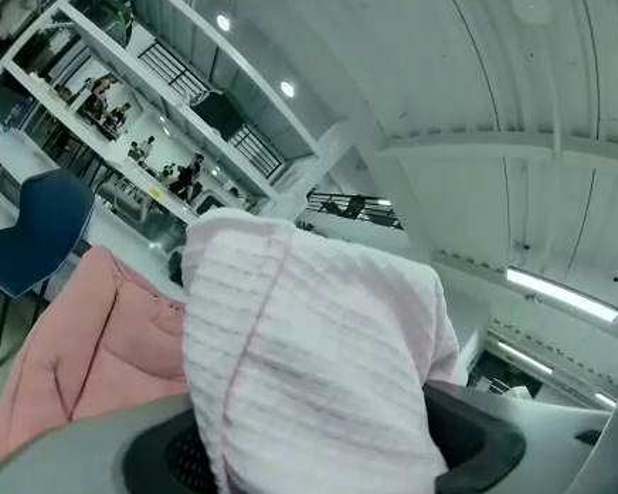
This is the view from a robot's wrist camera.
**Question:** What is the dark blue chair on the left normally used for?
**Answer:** It is normally used for sitting on.

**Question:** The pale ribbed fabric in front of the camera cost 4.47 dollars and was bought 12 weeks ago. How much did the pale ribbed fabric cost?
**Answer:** The pale ribbed fabric cost 4.47 dollars.

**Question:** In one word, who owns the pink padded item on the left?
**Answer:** I can't tell who owns it from the photo.

**Question:** What depth would a depth sensor at the camera report for the spot at pixel (496, 248)? [feet] No need to be exact. Just the number.
**Answer:** 7

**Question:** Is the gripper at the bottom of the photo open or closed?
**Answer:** Open, jaws apart

**Question:** Which is nearer to the camera, would you say: the spot at pixel (433, 160) or the spot at pixel (414, 346)?
**Answer:** spot at pixel (414, 346)

